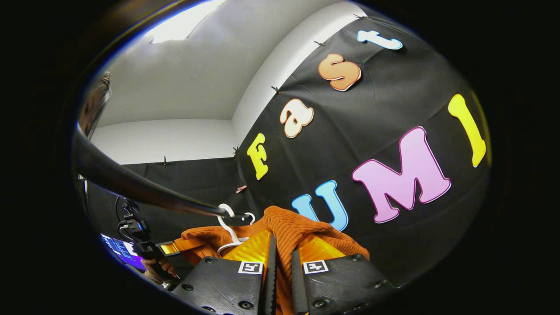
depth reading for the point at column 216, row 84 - 167.0 cm.
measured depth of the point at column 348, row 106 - 49.6 cm.
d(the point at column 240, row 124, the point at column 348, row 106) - 181.2 cm.
